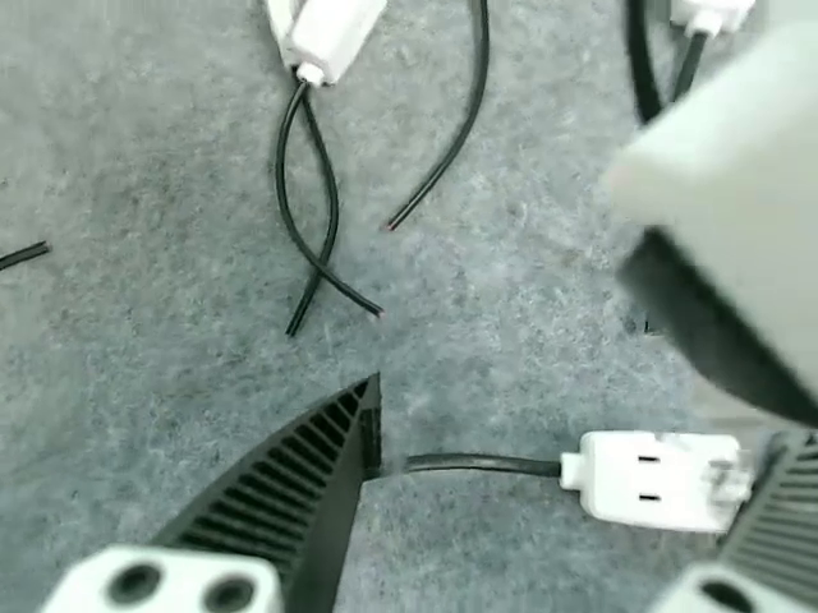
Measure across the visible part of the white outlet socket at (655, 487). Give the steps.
Actual size ≈ 2.8 cm
Endpoints: (654, 527), (658, 434)
Size in pixels = √((658 - 654)² + (527 - 434)²) = 93 px
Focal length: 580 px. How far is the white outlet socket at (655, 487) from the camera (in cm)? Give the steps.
Distance from the camera = focal length × actual size / size in pixels = 580 × 2.8 / 93 = 17.5 cm
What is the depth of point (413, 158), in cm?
24.3
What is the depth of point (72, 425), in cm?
23.8
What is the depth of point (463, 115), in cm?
24.4
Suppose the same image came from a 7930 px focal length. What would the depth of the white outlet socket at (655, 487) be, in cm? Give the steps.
Distance from the camera = focal length × actual size / size in pixels = 7930 × 2.8 / 93 = 238.8 cm
